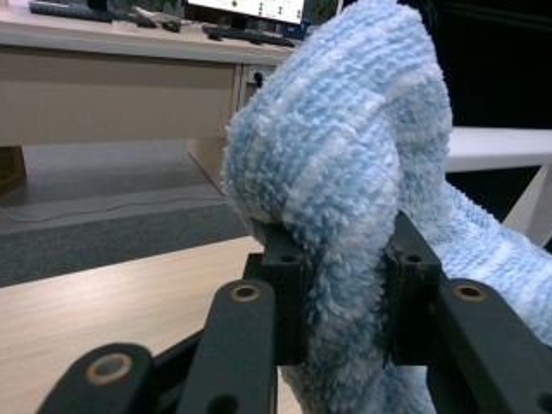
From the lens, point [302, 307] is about 8.2 centimeters away.
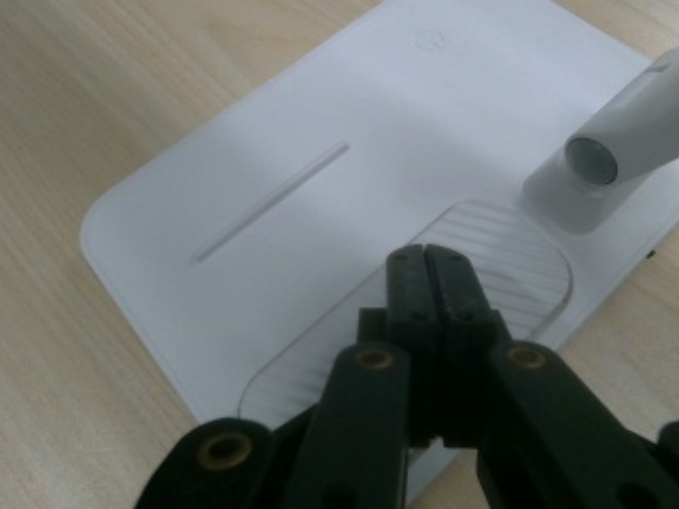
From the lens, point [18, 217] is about 16.2 centimeters away.
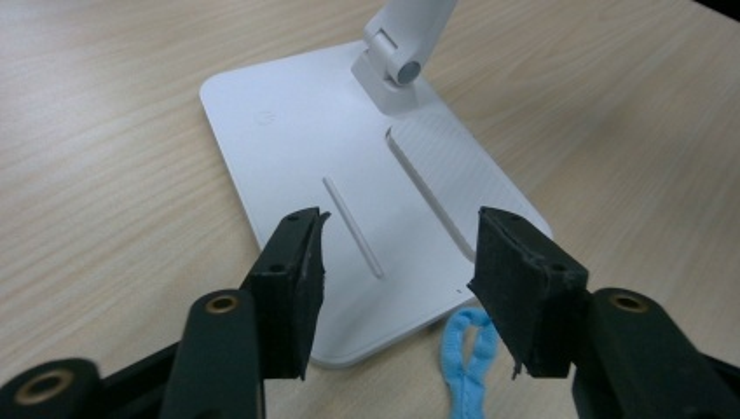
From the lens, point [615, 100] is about 26.8 centimeters away.
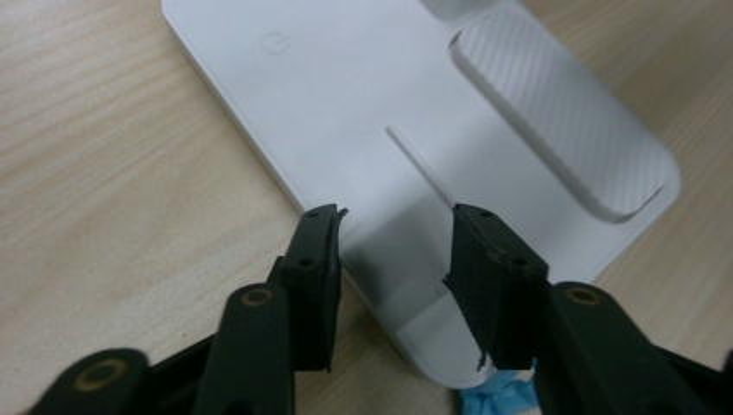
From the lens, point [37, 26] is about 13.3 centimeters away.
